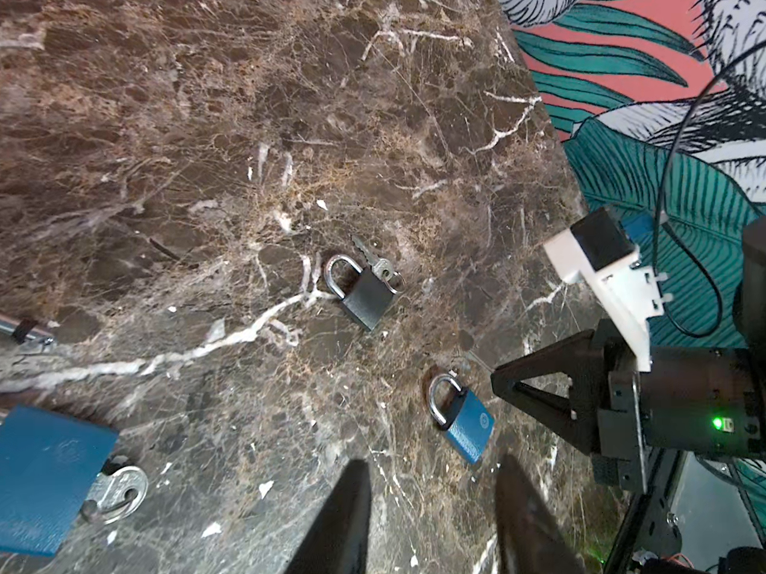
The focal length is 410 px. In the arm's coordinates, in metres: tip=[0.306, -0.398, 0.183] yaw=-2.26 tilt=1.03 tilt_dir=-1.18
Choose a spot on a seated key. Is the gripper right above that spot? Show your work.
Seated key: pixel (117, 492)
Going straight down, the gripper lands at: (226, 452)
Error right in the picture ≈ -0.045 m
Error up in the picture ≈ -0.013 m
Picture right, in the arm's axes = (cos(yaw), sin(yaw)) = (cos(-2.26), sin(-2.26)) = (-0.636, -0.772)
Picture up, in the arm's axes = (-sin(yaw), cos(yaw)) = (0.772, -0.636)
Move = error right × picture right + error up × picture up = -0.045 × (-0.636, -0.772) + (-0.013) × (0.772, -0.636) = (0.019, 0.043) m
Goal = tip + move = (0.306, -0.398) + (0.019, 0.043) = (0.325, -0.355) m
Distance to move = √(0.019² + 0.043²) = 0.047 m
Lined up (within 0.02 m)? 0.047 ≥ 0.02, so no
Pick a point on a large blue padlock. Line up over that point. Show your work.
Large blue padlock: pixel (24, 479)
Going straight down, the gripper lands at: (226, 452)
Error right in the picture ≈ -0.076 m
Error up in the picture ≈ -0.005 m
Picture right, in the arm's axes = (cos(yaw), sin(yaw)) = (cos(-2.26), sin(-2.26)) = (-0.636, -0.772)
Picture up, in the arm's axes = (-sin(yaw), cos(yaw)) = (0.772, -0.636)
Move = error right × picture right + error up × picture up = -0.076 × (-0.636, -0.772) + (-0.005) × (0.772, -0.636) = (0.044, 0.062) m
Goal = tip + move = (0.306, -0.398) + (0.044, 0.062) = (0.350, -0.336) m
Distance to move = √(0.044² + 0.062²) = 0.076 m
Lined up before moving (within 0.02 m)? 0.076 ≥ 0.02, so no
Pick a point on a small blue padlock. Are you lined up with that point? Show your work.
Small blue padlock: pixel (462, 417)
Going straight down, the gripper lands at: (226, 452)
Error right in the picture ≈ 0.155 m
Error up in the picture ≈ 0.016 m
Picture right, in the arm's axes = (cos(yaw), sin(yaw)) = (cos(-2.26), sin(-2.26)) = (-0.636, -0.772)
Picture up, in the arm's axes = (-sin(yaw), cos(yaw)) = (0.772, -0.636)
Move = error right × picture right + error up × picture up = 0.155 × (-0.636, -0.772) + 0.016 × (0.772, -0.636) = (-0.086, -0.130) m
Goal = tip + move = (0.306, -0.398) + (-0.086, -0.130) = (0.220, -0.528) m
Distance to move = √((-0.086)² + (-0.130)²) = 0.156 m
Lined up (within 0.02 m)? 0.156 ≥ 0.02, so no
